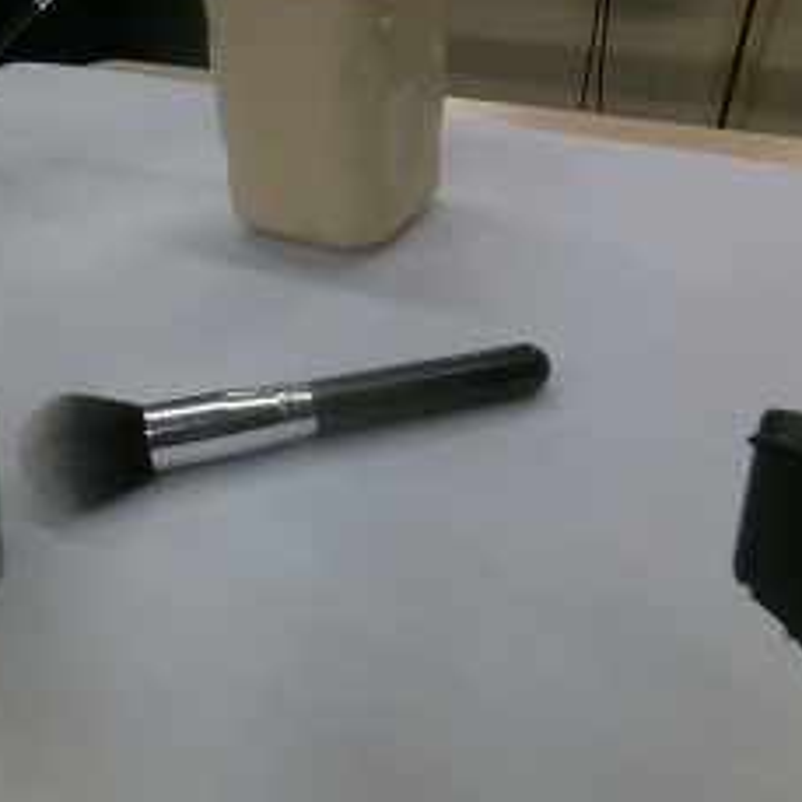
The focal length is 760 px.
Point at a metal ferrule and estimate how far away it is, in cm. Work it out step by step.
Pixel: (211, 425)
Opposite edges: (147, 440), (312, 407)
Apparent span = √((312 − 147)² + (440 − 407)²) = 168 px
Actual span ≈ 5.0 cm
Distance = focal length × actual span / apparent span = 760 × 5.0 / 168 = 22.6 cm
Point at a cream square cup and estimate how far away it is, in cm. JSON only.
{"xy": [327, 26], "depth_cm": 27.4}
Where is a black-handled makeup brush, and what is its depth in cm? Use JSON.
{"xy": [99, 443], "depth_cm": 21.9}
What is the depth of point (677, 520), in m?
0.202
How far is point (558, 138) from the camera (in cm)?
42.7
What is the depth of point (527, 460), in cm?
22.5
